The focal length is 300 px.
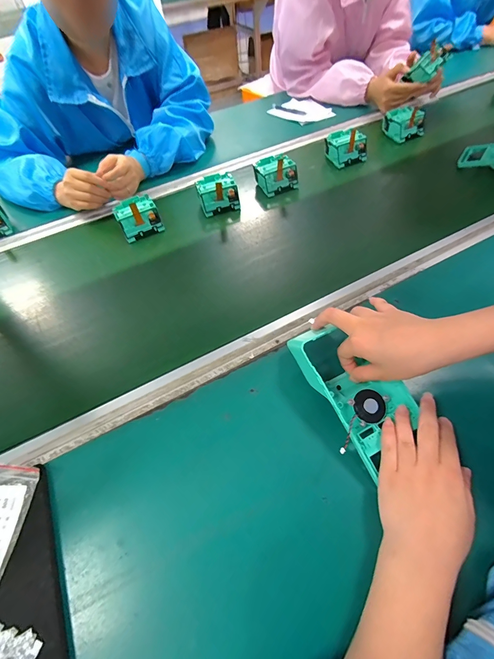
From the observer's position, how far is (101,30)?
608 millimetres

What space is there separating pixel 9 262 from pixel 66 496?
509 millimetres

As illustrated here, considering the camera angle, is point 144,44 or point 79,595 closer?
point 79,595

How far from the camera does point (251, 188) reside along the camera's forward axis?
687mm

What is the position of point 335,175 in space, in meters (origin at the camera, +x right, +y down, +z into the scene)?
(0.195, -0.340, 0.671)

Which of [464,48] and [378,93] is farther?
[464,48]

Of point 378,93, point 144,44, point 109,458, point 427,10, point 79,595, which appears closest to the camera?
point 79,595

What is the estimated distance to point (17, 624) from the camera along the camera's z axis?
26.1 cm

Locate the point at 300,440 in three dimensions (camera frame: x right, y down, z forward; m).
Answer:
(0.059, 0.123, 0.337)

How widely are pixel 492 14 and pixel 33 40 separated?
140.2cm

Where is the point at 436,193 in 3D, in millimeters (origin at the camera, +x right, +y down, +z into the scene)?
(407, -292, 651)

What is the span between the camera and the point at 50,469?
33.7 cm

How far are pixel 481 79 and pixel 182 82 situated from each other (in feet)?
2.677

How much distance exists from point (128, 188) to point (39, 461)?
0.513 meters

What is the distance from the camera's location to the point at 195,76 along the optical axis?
68.5cm

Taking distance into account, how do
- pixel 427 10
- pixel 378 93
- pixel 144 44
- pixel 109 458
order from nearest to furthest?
pixel 109 458, pixel 144 44, pixel 378 93, pixel 427 10

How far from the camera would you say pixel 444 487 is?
10.11 inches

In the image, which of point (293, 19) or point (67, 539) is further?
point (293, 19)

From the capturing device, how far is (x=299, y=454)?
32.9 centimetres

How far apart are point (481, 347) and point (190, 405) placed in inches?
11.83

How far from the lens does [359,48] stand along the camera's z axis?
2.949 feet

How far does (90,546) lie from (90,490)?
0.164 ft

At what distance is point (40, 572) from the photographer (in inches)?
11.04
